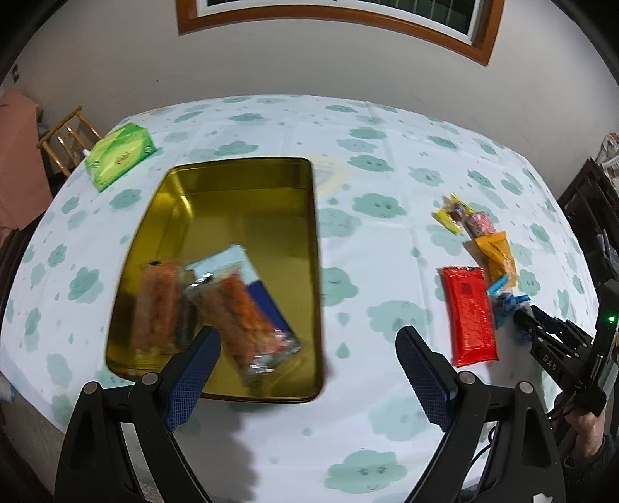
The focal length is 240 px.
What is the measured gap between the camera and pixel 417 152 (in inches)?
14.40

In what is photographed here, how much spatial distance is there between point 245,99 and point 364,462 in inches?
26.30

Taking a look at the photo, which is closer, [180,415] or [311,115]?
[180,415]

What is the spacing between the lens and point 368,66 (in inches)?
32.13

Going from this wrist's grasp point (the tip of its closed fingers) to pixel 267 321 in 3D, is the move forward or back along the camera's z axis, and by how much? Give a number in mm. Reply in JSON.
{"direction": "forward", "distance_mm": 39}

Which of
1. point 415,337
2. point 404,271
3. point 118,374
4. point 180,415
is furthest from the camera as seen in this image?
point 404,271

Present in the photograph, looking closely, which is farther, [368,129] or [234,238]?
[368,129]

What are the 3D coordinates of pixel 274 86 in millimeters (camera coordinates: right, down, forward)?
(-166, -874, 932)

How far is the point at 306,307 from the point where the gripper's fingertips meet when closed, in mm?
85

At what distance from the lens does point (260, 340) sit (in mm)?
159

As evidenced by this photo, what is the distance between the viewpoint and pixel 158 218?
22.6 cm

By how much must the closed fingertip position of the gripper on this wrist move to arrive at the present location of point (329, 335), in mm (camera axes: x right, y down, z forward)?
(19, 29, 73)

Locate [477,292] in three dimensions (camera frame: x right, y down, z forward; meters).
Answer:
(0.186, 0.032, 0.214)

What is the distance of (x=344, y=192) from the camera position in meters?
0.294

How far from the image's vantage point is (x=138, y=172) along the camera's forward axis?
31.3cm

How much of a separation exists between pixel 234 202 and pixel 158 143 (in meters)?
0.278

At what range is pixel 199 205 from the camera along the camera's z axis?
272 millimetres

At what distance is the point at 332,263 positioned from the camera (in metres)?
0.241

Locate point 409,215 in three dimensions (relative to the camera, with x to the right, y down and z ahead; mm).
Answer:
(129, -61, 281)

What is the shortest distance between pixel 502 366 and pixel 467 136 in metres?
0.556

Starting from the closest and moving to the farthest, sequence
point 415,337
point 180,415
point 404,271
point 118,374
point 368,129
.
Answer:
point 180,415
point 415,337
point 118,374
point 404,271
point 368,129

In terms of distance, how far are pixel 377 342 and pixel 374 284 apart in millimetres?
58

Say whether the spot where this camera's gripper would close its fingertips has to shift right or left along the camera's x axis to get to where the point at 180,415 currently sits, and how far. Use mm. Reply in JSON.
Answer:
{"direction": "left", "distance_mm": 45}

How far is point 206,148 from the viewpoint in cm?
34.1

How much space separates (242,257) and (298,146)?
0.732 feet

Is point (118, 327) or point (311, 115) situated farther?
point (311, 115)

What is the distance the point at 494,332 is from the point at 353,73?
118.7cm
